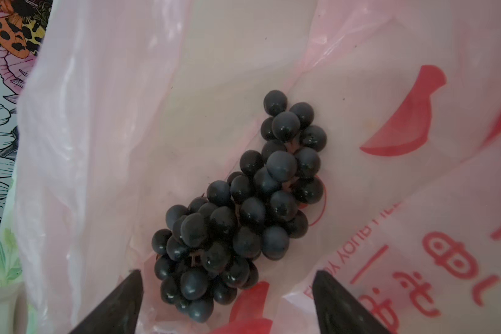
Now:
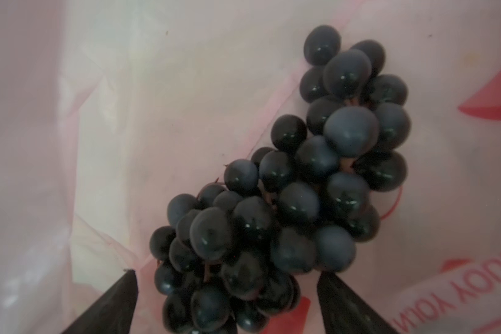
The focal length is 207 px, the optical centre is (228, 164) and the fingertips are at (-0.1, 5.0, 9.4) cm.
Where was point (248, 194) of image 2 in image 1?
[222, 205]
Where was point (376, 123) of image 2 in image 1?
[295, 162]
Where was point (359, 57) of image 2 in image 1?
[291, 117]
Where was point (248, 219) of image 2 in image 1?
[219, 221]
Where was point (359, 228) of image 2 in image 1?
[294, 228]
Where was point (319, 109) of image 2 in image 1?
[268, 148]
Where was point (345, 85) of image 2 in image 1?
[284, 134]
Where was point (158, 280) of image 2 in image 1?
[157, 269]
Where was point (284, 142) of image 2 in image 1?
[247, 169]
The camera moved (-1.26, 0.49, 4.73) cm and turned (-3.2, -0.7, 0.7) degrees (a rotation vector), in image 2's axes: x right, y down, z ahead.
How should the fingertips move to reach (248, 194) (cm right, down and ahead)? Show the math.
Match in image 1: (222, 205)
Lens distortion: small
Without the rotation = (222, 205) rotated by (3.2, 0.7, -0.7) degrees = (225, 193)
Parallax in x = 225 − 248 = -23 px
Pixels from centre = 225 − 228 = -3 px
Depth = (focal length × move right − pixels from centre × move ahead) ÷ parallax = (207 × (-1.26) − (-3) × 4.73) ÷ (-23) = (-260.82 − (-14.19)) ÷ (-23) = -246.63 ÷ (-23) = 10.7 cm
Right of the camera ≈ 1.1 cm
Down from the camera ≈ 1.4 cm
From the fingertips = (right, down, depth) − fingertips = (1.1, 1.4, 10.7) − (-0.1, 5.0, 9.4) = (1.2, -3.6, 1.3) cm
Between the fingers? no
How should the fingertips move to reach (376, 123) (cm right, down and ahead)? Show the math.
Match in image 1: (295, 162)
Lens distortion: small
Without the rotation = (295, 162) rotated by (3.2, 0.7, -0.7) degrees = (298, 150)
Parallax in x = 298 − 376 = -78 px
Pixels from centre = 298 − 228 = 70 px
Depth = (focal length × move right − pixels from centre × move ahead) ÷ parallax = (207 × (-1.26) − 70 × 4.73) ÷ (-78) = (-260.82 − 331.1) ÷ (-78) = -591.92 ÷ (-78) = 7.6 cm
Right of the camera = (x − centre x) × depth ÷ focal length = (376 − 228) × 7.6 ÷ 207 = 5.4 cm
Down from the camera = (y − centre y) × depth ÷ focal length = (123 − 164) × 7.6 ÷ 207 = -1.5 cm
From the fingertips = (right, down, depth) − fingertips = (5.4, -1.5, 7.6) − (-0.1, 5.0, 9.4) = (5.5, -6.5, -1.8) cm
Between the fingers? no
